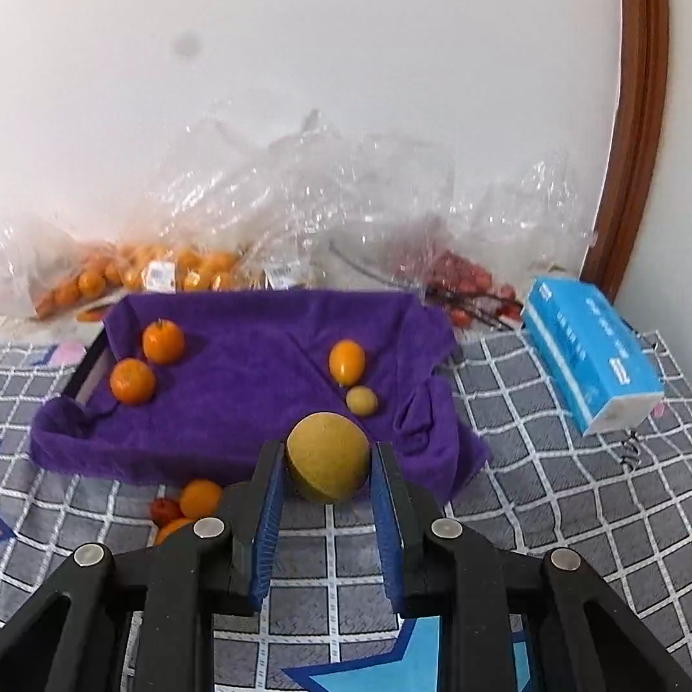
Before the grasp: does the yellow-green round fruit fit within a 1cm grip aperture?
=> no
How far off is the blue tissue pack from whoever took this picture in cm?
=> 28.2cm
